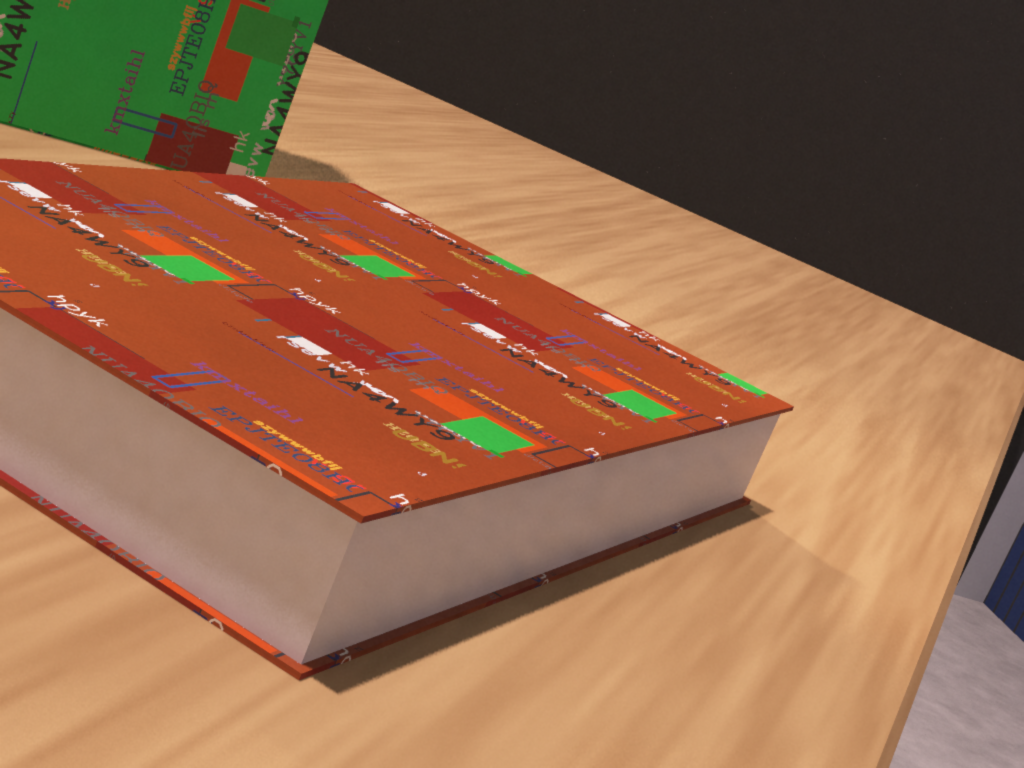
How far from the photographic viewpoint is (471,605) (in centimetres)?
26.0

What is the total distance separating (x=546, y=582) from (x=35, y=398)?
89 millimetres

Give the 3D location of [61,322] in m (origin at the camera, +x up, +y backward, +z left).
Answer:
(0.008, -0.237, 0.061)

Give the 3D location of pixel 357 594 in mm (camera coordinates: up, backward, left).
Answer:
(-27, -226, 20)

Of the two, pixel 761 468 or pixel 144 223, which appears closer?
pixel 144 223

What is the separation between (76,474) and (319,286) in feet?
0.274

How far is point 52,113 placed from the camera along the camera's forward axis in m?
0.441

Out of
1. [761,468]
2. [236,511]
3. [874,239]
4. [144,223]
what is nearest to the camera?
[236,511]

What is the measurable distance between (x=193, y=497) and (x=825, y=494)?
0.214 m

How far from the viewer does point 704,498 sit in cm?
34.7

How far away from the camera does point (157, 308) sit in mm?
260

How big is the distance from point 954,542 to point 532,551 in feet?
0.558

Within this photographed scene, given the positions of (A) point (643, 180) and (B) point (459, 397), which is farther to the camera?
(A) point (643, 180)

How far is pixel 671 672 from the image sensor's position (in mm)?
268

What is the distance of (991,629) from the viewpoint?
375.5 centimetres

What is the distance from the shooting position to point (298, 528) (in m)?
0.219

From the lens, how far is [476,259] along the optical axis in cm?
38.4
